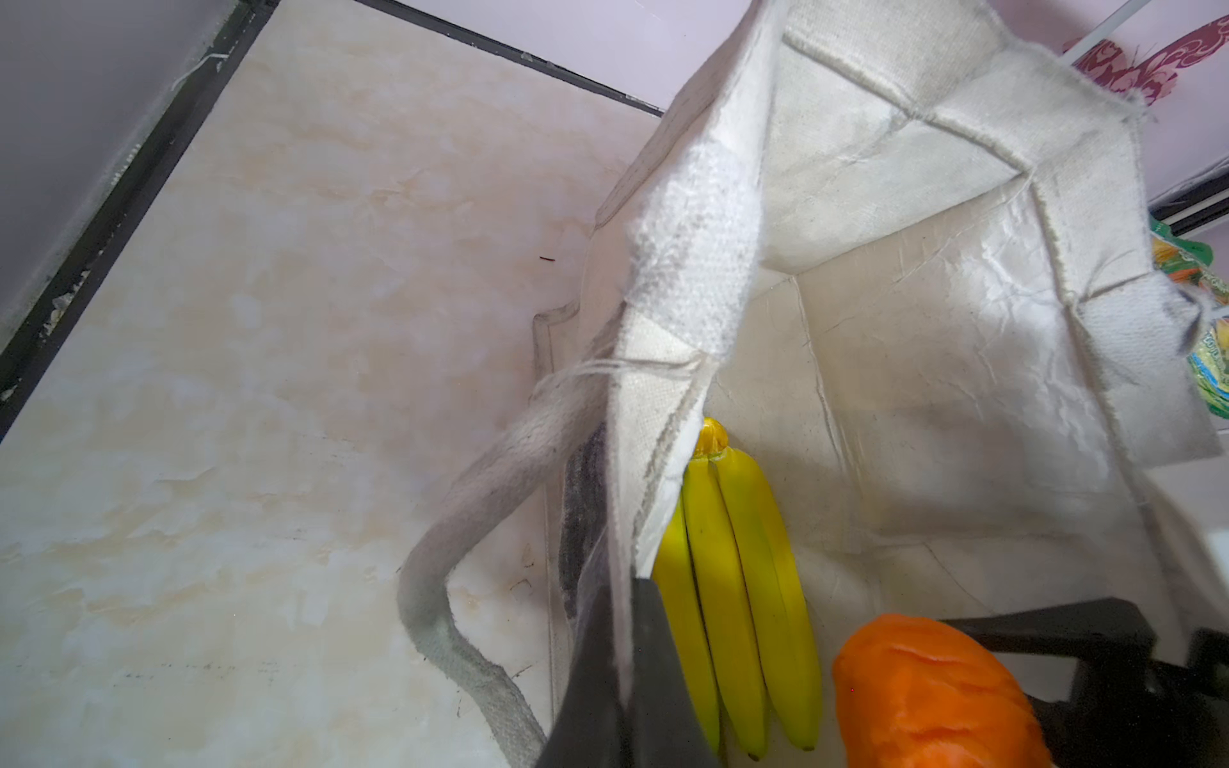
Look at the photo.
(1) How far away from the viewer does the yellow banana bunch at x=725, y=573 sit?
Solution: Roughly 28.1 cm.
